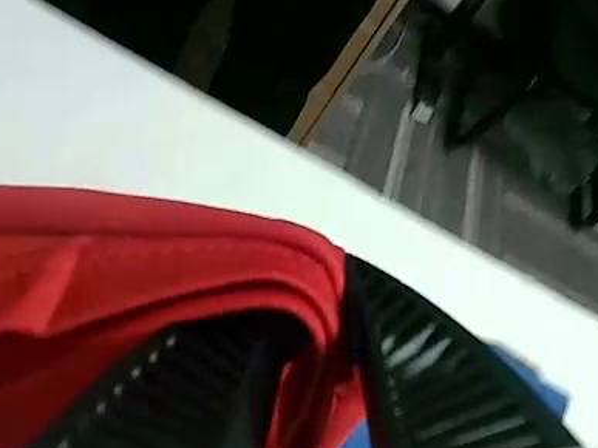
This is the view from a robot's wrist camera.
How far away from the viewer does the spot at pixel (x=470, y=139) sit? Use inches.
Somewhere near 73.0 inches.
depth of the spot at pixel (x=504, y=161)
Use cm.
The camera is 194.7 centimeters from the spot at pixel (x=504, y=161).
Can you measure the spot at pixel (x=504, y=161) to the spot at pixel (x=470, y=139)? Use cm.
That's roughly 16.1 centimeters.
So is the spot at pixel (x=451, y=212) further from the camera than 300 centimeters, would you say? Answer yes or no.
No
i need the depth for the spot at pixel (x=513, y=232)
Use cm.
Close to 177.8 centimeters.
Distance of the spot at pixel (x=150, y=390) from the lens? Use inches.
Maybe 3.9 inches.
